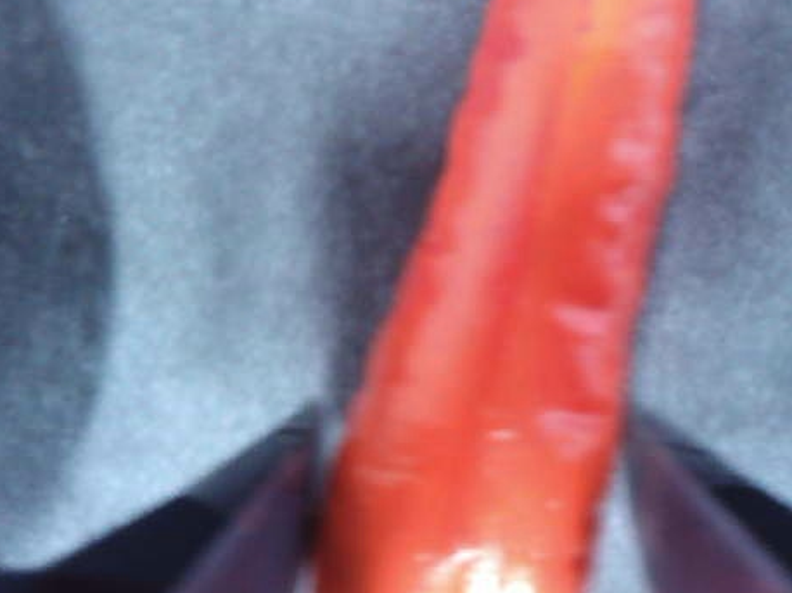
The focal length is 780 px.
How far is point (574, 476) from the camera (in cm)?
9.6
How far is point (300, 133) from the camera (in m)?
0.13
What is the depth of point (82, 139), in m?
0.13
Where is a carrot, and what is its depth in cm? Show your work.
Position in the image: (514, 312)
Opposite edges: (412, 254), (638, 303)
Span in pixels = √((638 - 412)² + (303 - 254)²) = 231 px
Real span ≈ 2.9 cm
Distance from the camera = focal length × real span / span in pixels = 780 × 2.9 / 231 = 9.8 cm
